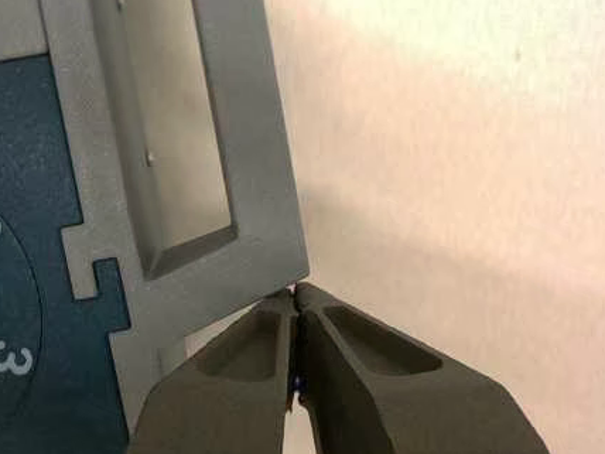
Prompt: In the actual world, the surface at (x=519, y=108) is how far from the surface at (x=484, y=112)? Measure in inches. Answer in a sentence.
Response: The actual distance between the surface at (x=519, y=108) and the surface at (x=484, y=112) is close to 0.5 inches.

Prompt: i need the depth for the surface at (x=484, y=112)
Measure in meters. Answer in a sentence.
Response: From the lens, the surface at (x=484, y=112) is about 0.228 meters away.

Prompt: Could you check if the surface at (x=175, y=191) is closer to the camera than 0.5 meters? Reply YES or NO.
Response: YES.

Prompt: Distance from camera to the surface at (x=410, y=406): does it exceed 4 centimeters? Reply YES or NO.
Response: YES.

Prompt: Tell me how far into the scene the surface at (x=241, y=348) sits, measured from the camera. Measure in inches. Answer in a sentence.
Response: The range from the camera to the surface at (x=241, y=348) is 4.0 inches.

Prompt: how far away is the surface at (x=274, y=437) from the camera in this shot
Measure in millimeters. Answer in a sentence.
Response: The surface at (x=274, y=437) sits 74 millimeters from the camera.

